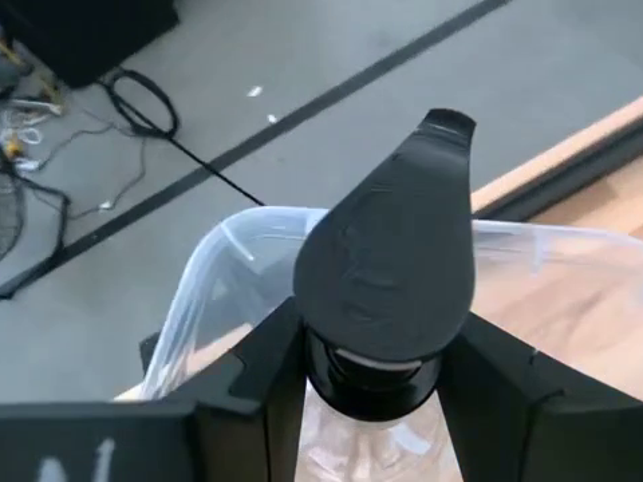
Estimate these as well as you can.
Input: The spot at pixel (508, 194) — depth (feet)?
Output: 1.0 ft
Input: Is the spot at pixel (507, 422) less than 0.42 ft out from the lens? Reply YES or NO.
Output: YES
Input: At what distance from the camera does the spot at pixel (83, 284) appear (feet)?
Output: 5.0 ft
